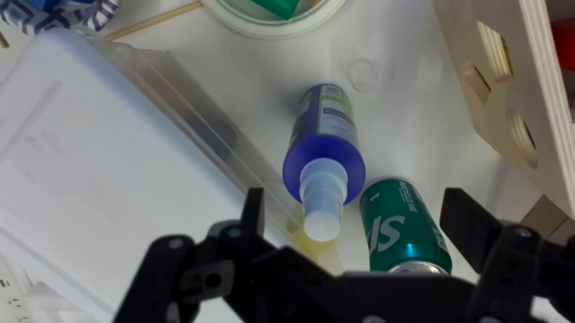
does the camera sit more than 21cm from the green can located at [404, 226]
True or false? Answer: true
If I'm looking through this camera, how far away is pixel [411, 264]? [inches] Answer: It's roughly 9.8in from the lens.
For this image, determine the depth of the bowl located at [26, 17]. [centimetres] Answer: Maybe 28.1cm.
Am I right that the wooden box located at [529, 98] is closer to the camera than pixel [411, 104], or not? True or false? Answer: true
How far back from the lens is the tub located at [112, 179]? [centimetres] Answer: Approximately 23.1cm.
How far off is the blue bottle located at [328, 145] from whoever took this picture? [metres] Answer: I'd say 0.193m.
